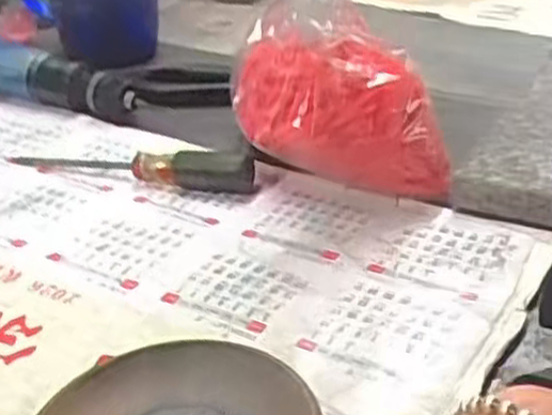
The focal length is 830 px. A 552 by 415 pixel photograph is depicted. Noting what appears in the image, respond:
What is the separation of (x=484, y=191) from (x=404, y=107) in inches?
2.64

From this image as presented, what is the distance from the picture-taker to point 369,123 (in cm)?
46.6

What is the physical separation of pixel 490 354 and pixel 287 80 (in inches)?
8.30

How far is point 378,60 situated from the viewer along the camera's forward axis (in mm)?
476

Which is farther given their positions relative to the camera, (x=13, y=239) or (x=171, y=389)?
(x=13, y=239)

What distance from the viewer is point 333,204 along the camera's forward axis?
1.653 ft

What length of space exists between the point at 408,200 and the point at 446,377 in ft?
0.50

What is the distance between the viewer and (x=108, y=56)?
2.473ft

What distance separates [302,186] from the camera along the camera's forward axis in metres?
0.52

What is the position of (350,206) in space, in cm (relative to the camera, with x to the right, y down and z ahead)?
(4.5, 0.0, 50.2)

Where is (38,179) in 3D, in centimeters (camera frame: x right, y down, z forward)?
(-15.1, -1.8, 55.0)

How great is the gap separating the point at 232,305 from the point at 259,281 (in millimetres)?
24

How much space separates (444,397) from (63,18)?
1.707ft

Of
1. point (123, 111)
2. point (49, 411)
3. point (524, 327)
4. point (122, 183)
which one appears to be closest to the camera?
point (49, 411)

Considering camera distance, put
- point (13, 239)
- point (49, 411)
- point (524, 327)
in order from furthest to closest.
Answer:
point (13, 239), point (524, 327), point (49, 411)

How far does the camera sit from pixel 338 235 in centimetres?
47.5

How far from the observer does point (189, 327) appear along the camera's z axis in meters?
0.41

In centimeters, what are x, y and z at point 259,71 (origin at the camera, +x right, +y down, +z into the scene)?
(-1.0, -8.4, 51.9)

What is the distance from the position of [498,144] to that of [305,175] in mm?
122

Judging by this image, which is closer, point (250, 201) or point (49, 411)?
point (49, 411)

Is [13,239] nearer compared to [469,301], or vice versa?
[469,301]

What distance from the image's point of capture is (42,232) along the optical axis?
1.623 ft

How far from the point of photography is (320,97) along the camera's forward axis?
0.48m
